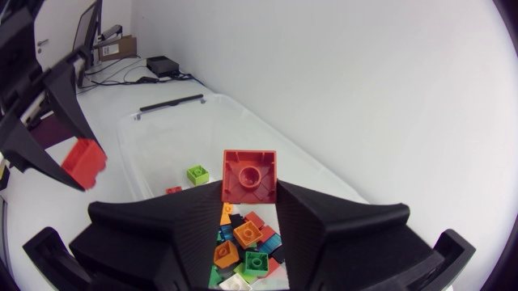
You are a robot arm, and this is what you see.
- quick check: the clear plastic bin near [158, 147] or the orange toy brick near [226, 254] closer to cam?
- the orange toy brick
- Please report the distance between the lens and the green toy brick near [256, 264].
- 20.9 cm
